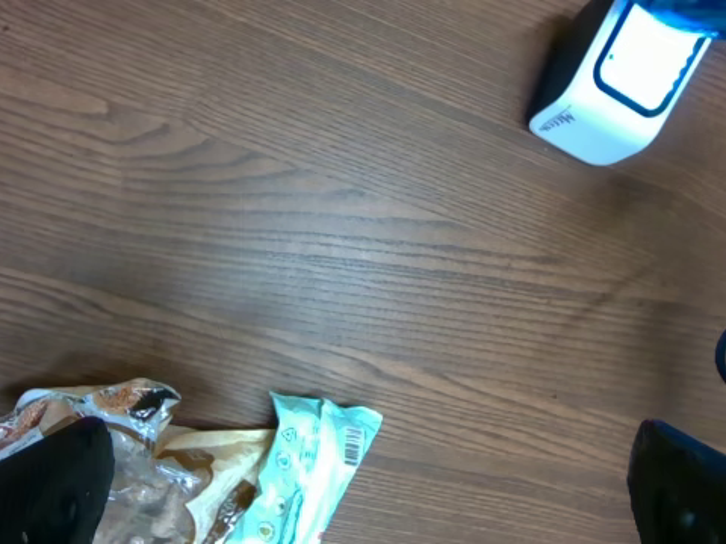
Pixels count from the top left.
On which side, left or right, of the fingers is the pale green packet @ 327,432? With the gripper as reference, the pale green packet @ 327,432 sits to the left.
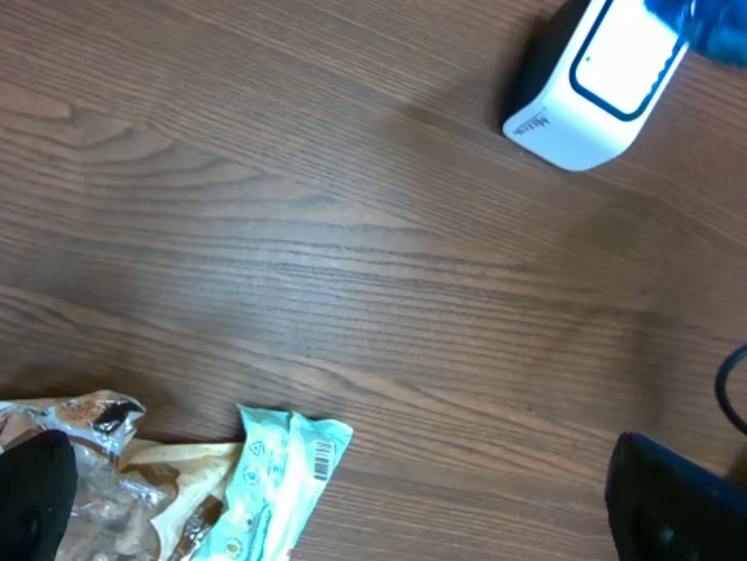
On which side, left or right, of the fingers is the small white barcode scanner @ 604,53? With the gripper as reference, the small white barcode scanner @ 604,53 sits to the right.
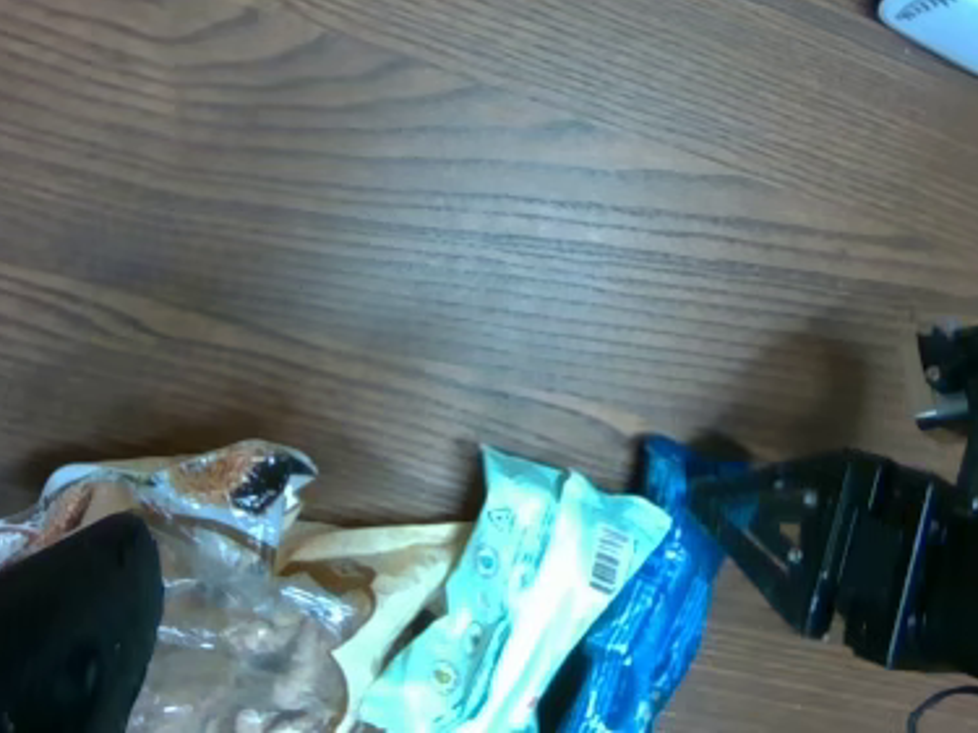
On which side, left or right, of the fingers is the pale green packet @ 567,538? With the gripper as reference, the pale green packet @ 567,538 sits to the left.
